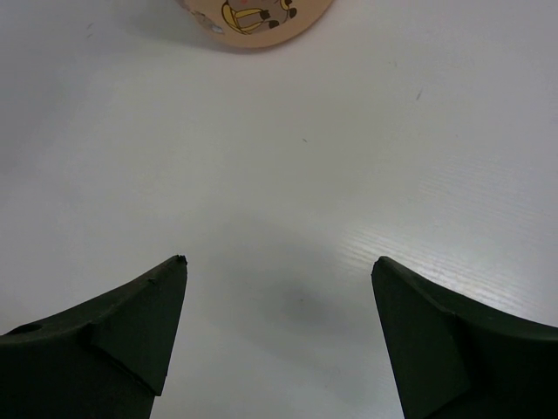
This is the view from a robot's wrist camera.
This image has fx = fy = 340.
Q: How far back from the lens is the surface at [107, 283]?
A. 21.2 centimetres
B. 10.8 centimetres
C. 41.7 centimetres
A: C.
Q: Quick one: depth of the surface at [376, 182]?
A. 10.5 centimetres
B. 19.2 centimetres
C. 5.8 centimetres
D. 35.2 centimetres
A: D.
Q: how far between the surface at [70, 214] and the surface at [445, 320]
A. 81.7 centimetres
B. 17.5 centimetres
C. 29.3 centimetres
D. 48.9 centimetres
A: D.
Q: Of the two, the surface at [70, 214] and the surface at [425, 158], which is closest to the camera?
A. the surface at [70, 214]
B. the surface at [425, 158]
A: B.
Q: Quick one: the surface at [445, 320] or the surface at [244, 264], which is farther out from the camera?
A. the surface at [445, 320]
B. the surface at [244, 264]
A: B.
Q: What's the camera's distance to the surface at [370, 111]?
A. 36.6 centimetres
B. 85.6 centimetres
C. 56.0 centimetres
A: A.
